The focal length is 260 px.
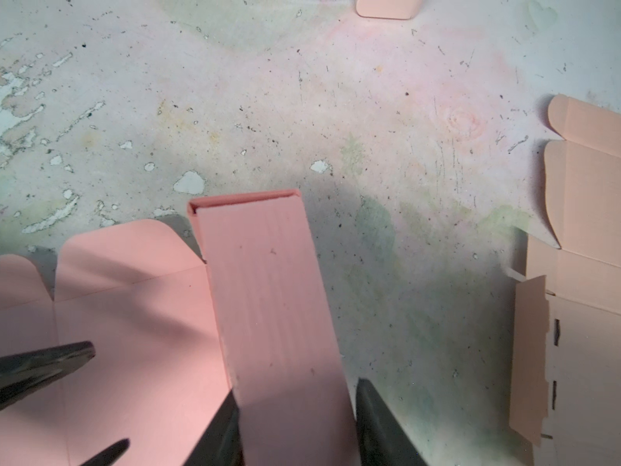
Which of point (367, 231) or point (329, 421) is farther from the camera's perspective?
point (367, 231)

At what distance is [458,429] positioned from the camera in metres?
0.194

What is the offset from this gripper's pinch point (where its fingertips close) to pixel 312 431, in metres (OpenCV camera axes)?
(0.006, 0.004, -0.012)

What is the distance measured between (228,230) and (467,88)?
274mm

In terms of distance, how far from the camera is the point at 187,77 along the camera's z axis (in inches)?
8.46

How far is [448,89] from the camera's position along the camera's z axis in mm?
255

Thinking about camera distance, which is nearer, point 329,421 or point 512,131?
point 329,421

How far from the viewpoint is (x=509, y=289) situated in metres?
0.224

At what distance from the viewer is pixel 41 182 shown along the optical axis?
18.0cm

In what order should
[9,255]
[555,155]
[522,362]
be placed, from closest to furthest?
[9,255] < [522,362] < [555,155]

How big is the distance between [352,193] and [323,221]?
0.110 feet

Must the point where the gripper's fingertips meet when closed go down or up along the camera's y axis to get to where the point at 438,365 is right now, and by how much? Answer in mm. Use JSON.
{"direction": "down", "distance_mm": 40}

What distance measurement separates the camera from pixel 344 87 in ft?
0.777

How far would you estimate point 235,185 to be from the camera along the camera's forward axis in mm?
203

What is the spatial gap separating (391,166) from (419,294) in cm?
10.1

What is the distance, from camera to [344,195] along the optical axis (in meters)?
0.216

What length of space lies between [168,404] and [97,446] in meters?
0.045

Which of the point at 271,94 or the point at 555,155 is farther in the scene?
the point at 555,155

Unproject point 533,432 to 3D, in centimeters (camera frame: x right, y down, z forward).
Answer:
(13.6, 11.4, 16.2)

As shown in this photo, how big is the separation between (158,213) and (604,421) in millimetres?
380

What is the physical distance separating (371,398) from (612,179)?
0.333 meters

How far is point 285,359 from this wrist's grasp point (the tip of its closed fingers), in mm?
18

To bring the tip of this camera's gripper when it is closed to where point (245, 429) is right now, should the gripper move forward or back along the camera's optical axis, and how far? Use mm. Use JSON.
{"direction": "back", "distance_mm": 18}

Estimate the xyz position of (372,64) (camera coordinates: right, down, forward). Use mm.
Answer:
(56, -142, 246)

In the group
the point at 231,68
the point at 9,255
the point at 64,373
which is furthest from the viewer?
the point at 231,68

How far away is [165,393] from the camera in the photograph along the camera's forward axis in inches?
6.46

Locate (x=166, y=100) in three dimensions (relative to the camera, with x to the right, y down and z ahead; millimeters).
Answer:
(-115, -98, 208)
